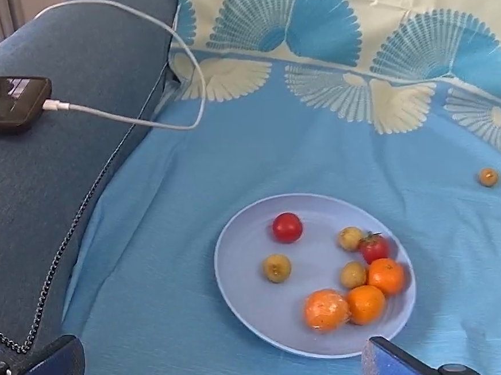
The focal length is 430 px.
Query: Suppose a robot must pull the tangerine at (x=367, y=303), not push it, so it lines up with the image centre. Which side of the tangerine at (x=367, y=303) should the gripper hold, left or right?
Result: left
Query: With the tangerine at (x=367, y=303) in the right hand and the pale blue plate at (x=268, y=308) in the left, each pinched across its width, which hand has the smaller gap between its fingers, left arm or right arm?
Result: right arm
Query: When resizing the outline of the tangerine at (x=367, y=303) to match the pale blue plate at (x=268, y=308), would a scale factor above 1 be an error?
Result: no
